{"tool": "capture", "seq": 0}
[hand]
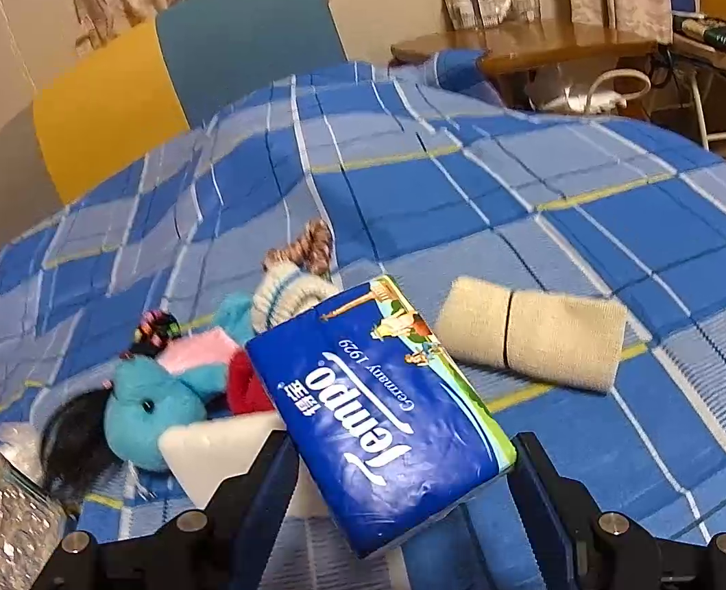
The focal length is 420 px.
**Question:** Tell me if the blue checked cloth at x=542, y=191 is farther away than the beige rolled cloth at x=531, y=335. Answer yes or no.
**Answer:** Yes

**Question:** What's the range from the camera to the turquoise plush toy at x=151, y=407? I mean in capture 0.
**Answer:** 219 mm

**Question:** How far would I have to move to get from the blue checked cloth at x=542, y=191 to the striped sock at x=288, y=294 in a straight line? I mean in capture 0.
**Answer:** 241 mm

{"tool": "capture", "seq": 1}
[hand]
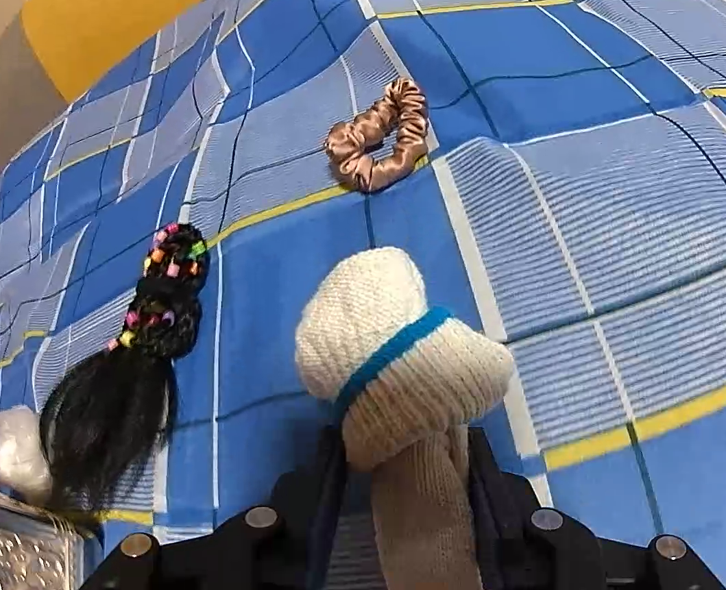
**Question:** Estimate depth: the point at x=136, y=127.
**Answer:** 489 mm

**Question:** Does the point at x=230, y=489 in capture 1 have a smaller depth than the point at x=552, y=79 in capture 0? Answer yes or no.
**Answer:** Yes

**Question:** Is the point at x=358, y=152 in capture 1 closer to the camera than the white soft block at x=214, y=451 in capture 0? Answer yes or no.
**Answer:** No

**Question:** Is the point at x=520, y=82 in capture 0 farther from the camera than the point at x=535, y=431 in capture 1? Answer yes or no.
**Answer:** Yes

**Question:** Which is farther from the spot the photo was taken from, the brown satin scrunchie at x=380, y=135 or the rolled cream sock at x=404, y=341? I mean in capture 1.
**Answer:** The brown satin scrunchie

